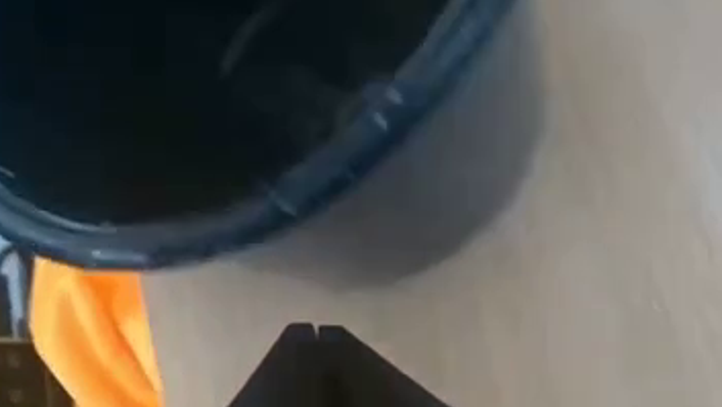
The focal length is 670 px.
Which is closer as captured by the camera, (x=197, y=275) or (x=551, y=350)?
(x=551, y=350)

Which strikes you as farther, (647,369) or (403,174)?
(403,174)

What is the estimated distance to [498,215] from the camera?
15.4cm

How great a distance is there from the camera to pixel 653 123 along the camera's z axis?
14.9 centimetres

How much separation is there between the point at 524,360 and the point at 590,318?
16 millimetres

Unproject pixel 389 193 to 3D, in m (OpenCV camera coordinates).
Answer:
(0.006, -0.002, 0.163)

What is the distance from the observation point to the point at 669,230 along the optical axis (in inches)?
5.64

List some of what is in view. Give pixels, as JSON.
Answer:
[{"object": "black mug", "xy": [223, 68]}]

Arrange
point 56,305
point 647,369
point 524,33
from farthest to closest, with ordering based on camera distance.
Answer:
point 56,305 → point 524,33 → point 647,369

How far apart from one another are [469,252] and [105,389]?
23.1cm

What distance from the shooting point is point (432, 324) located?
15.2 centimetres

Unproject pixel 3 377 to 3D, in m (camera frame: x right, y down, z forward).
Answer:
(-0.181, 0.088, 0.311)

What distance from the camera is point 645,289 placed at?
0.142 metres

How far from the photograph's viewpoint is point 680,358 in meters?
0.137

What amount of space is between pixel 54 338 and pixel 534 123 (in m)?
0.267

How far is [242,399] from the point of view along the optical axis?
2.95 inches

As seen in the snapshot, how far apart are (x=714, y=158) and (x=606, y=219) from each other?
0.075 feet

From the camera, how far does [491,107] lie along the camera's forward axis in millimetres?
160
